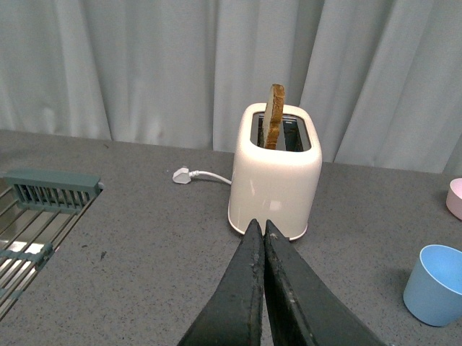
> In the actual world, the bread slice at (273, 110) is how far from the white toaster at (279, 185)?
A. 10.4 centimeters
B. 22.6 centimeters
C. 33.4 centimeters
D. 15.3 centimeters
A
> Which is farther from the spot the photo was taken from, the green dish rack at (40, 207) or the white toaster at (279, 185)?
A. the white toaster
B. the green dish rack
B
